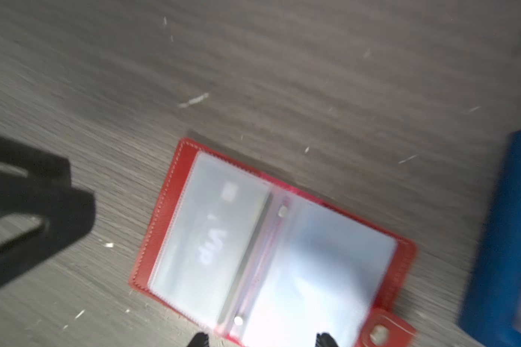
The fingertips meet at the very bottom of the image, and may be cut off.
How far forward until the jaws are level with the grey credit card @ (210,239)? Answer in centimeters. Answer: Roughly 7.8 cm.
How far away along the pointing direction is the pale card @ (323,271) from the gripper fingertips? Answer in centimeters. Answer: 5.7 cm forward.
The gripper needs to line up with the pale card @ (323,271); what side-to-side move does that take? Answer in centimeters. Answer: Around 3.8 cm to the right.
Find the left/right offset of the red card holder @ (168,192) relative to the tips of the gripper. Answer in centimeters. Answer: Just about 6.4 cm to the left.
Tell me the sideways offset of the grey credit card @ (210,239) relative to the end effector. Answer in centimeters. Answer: Roughly 3.4 cm to the left.
